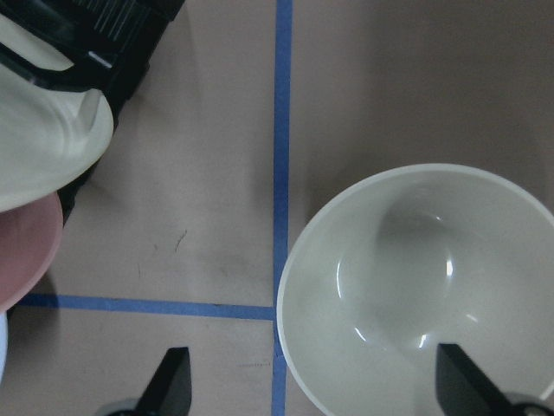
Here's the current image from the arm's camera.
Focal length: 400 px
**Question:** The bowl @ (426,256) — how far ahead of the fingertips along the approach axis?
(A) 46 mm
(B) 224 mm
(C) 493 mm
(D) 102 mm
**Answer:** D

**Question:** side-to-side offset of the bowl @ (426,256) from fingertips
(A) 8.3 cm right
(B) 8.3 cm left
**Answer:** A

